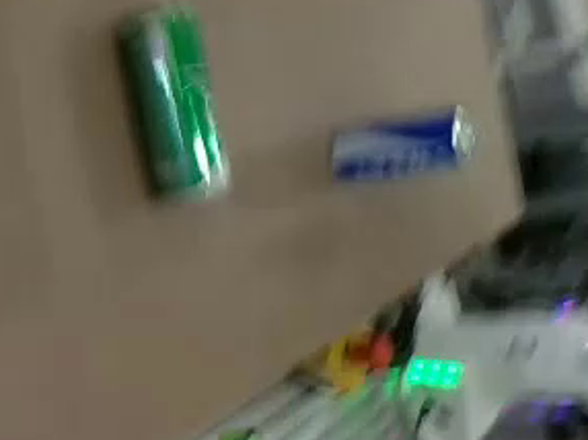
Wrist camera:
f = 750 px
[request] Out of the spot at pixel (568, 54) and the spot at pixel (408, 107), which is closer in?
A: the spot at pixel (568, 54)
B: the spot at pixel (408, 107)
[reply] B
[request] Looking at this photo, what's the depth of the spot at pixel (547, 124)?
A: 1.83 m
B: 2.65 m
[reply] B
[request] Can you tell how far the spot at pixel (274, 356) is from the camera?
A: 1.05 m
B: 0.60 m
[reply] B
[request] Which is the more distant of the spot at pixel (558, 153) and the spot at pixel (44, 245)?
A: the spot at pixel (44, 245)
B: the spot at pixel (558, 153)
[reply] B
